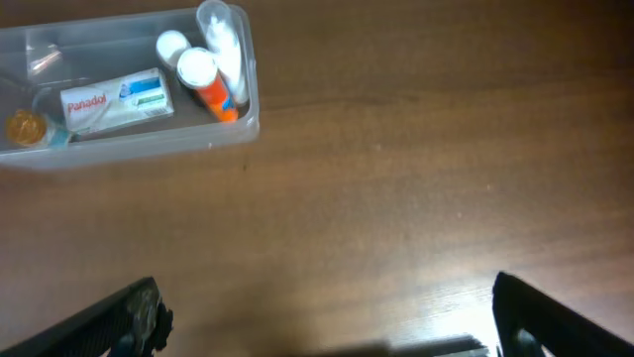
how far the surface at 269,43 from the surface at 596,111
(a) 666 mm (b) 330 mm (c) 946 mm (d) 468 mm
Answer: d
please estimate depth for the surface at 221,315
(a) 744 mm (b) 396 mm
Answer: b
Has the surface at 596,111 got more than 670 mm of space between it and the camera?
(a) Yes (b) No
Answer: b
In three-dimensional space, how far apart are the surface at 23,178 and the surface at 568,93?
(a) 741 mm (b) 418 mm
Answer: a
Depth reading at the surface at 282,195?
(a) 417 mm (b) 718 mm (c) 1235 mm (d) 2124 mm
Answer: a
